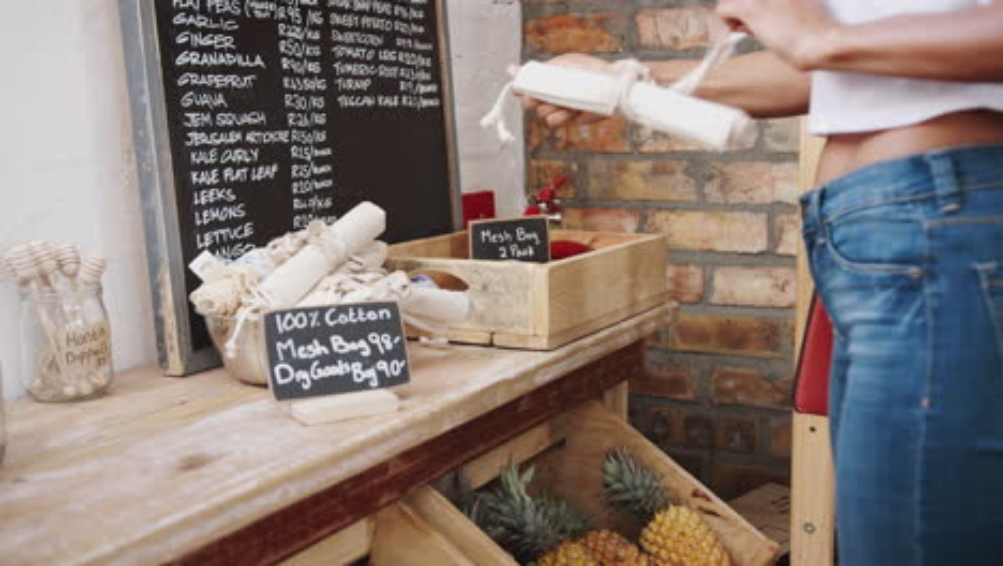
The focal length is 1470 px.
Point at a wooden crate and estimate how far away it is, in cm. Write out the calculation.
Pixel: (545, 286)
Opposite edges: (391, 266), (665, 286)
Span in pixels = sqrt((665 - 391)^2 + (286 - 266)^2) = 275 px
True span ≈ 35.0 cm
Distance from the camera = focal length * true span / span in pixels = 1470 * 35.0 / 275 = 187.1 cm
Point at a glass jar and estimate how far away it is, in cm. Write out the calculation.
Pixel: (65, 344)
Opposite edges: (63, 290), (69, 399)
Span in pixels = sqrt((69 - 63)^2 + (399 - 290)^2) = 109 px
True span ≈ 12.5 cm
Distance from the camera = focal length * true span / span in pixels = 1470 * 12.5 / 109 = 168.6 cm
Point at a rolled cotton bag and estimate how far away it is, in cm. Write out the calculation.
Pixel: (322, 254)
Opposite edges: (266, 301), (382, 209)
Span in pixels = sqrt((382 - 266)^2 + (301 - 209)^2) = 148 px
True span ≈ 17.5 cm
Distance from the camera = focal length * true span / span in pixels = 1470 * 17.5 / 148 = 173.8 cm
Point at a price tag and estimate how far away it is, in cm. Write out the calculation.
Pixel: (335, 350)
Opposite edges: (268, 356), (406, 344)
Span in pixels = sqrt((406 - 268)^2 + (356 - 344)^2) = 139 px
True span ≈ 14.9 cm
Distance from the camera = focal length * true span / span in pixels = 1470 * 14.9 / 139 = 157.6 cm
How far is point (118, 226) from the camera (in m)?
1.820
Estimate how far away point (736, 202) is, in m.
2.426
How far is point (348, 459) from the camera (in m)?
1.497
